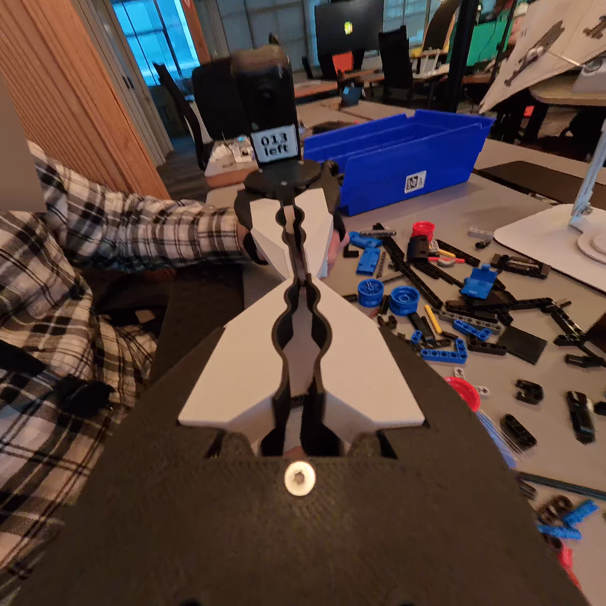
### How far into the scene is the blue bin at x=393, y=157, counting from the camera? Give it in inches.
16.4 in

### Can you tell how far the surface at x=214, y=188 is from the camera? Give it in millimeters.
728 mm

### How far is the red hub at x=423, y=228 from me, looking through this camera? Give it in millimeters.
386 mm

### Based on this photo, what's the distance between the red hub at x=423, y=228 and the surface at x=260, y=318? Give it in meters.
0.369 m

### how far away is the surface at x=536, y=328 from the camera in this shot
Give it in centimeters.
25.1 cm

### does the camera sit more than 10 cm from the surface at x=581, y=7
yes

